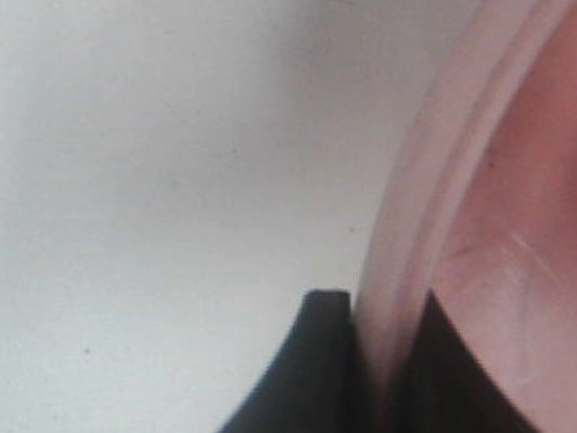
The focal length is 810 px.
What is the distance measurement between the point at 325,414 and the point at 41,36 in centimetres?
12.3

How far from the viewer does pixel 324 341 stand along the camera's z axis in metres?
0.100

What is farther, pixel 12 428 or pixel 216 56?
pixel 12 428

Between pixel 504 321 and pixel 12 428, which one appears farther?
pixel 12 428

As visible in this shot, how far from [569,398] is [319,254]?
0.297 ft

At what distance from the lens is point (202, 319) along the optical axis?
21.0cm

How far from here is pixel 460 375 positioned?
9.1cm

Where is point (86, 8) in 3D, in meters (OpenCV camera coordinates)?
(-0.043, -0.045, 0.177)

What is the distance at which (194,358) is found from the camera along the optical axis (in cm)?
21.3

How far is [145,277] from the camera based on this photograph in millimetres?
202

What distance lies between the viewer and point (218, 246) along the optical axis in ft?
0.667

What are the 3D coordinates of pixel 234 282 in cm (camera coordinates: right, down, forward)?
(-1.3, 1.6, 20.8)

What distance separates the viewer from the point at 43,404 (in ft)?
0.683

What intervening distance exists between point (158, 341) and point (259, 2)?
87 mm

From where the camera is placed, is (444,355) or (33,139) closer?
(444,355)

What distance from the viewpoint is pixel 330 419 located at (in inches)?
3.33

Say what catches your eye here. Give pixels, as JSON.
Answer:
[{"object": "plate", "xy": [543, 183]}]

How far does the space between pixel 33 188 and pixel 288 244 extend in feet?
0.201
